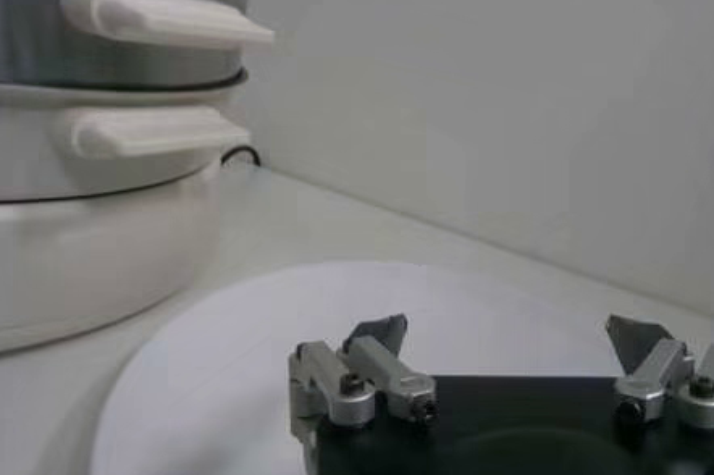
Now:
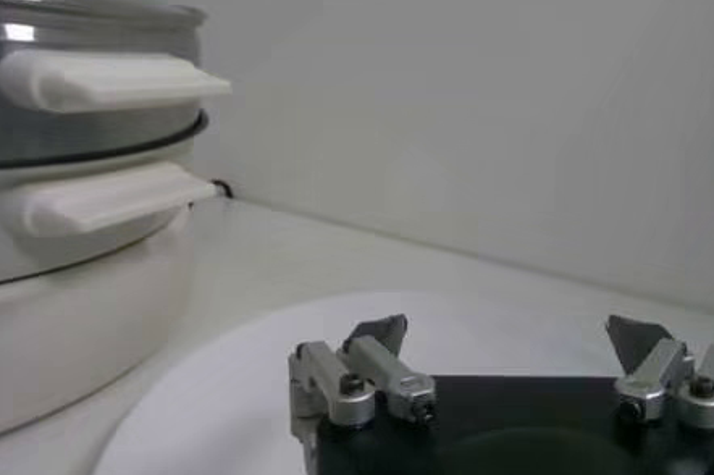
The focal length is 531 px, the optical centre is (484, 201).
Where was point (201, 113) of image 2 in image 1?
[241, 69]
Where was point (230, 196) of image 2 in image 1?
[257, 163]
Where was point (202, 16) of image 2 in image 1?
out of view
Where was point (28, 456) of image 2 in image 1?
[51, 372]
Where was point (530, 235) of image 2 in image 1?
[549, 225]
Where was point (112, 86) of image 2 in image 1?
[166, 17]
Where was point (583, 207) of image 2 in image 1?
[604, 202]
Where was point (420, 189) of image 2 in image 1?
[444, 171]
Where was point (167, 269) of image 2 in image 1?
[195, 213]
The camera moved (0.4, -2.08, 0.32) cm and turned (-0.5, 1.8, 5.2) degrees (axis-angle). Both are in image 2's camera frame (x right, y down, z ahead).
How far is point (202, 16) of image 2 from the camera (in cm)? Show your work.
In image 1: out of view, so can't triangulate
Estimated depth ≈ 33.3 cm
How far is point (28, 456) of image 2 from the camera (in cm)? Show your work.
In image 1: (51, 372)
Lens distortion: small
Corrected for the turn = (51, 372) rotated by (0.5, -1.8, -5.2) degrees = (42, 411)
Disparity in y = 411 - 456 = -45 px
Pixels from centre = 411 - 201 = 210 px
Depth = (focal length · move down - pixels from centre · move ahead) / disparity = (531 · (-2.08) - 210 · 0.32) / (-45) = (-1104.48 - 67.2) / (-45) = -1171.68 / (-45) = 26.0 cm
